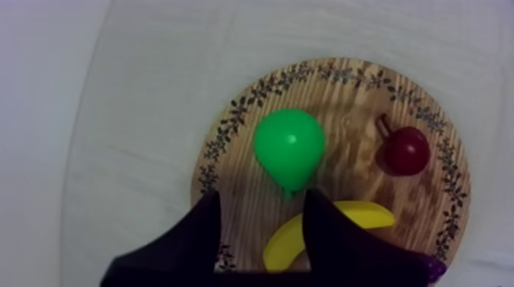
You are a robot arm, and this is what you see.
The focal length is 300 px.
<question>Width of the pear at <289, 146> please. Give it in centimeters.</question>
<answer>6.8 cm</answer>
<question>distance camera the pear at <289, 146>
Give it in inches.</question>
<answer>10.8 in</answer>
